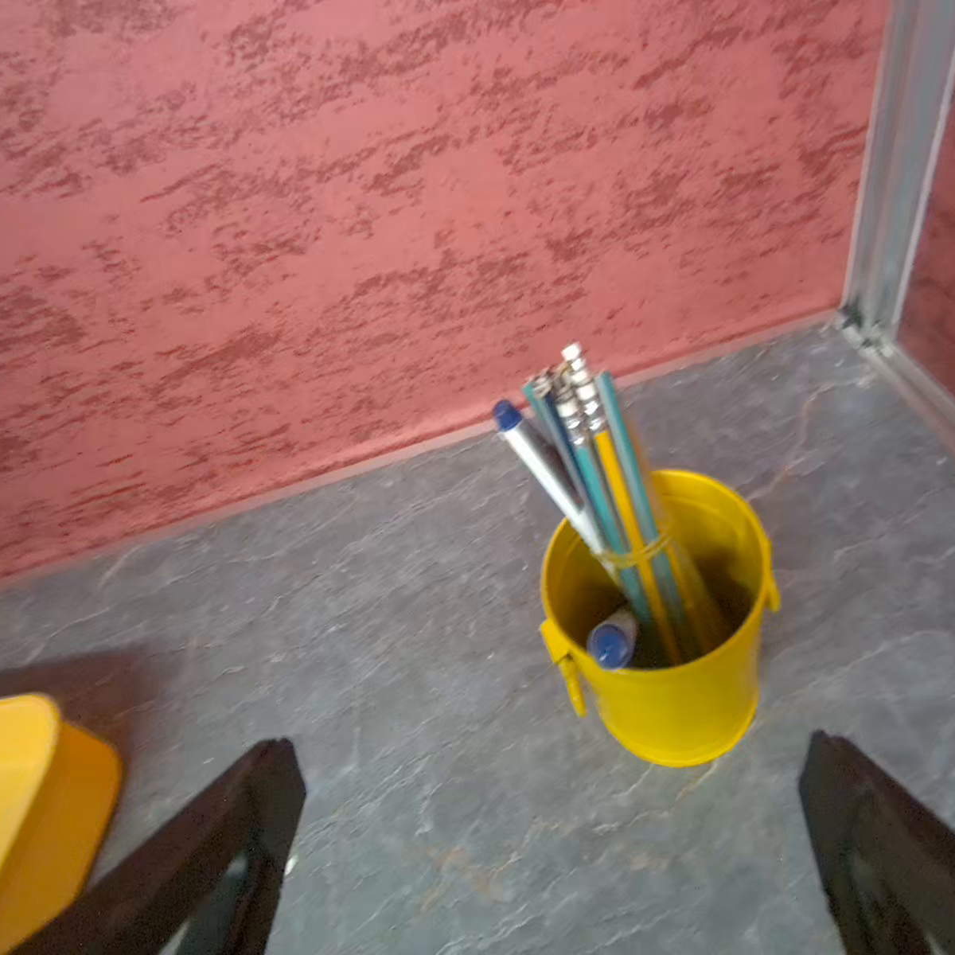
> my fingertips and the pen cup at column 668, row 702: how far apart? Report lengths in cm.
About 13.8cm from the pen cup at column 668, row 702.
